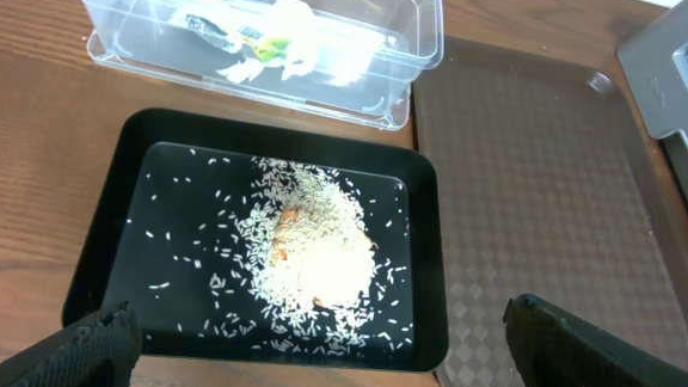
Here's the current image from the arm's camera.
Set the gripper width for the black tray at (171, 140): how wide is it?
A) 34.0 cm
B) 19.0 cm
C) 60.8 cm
B)
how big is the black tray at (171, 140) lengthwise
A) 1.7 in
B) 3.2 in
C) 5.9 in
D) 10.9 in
D)
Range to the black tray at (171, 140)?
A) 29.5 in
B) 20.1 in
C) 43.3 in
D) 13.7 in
D)
